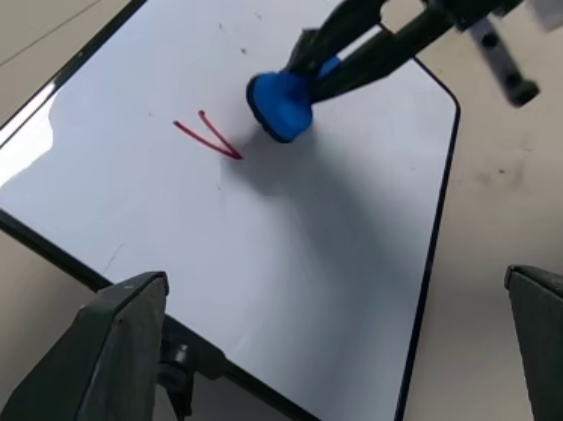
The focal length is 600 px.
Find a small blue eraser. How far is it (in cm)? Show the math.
Position in the image: (278, 97)
Opposite edges: (276, 73), (283, 142)
Size in the image = sqrt((283 - 276)^2 + (142 - 73)^2) = 69 px
Real size: about 3.3 cm
Depth = focal length * real size / size in the image = 600 * 3.3 / 69 = 28.7 cm
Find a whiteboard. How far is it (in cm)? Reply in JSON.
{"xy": [139, 165], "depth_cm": 24.6}
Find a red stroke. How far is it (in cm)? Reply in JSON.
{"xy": [224, 150], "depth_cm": 28.0}
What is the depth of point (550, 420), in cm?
10.0
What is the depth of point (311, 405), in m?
0.250
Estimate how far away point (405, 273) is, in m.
0.328
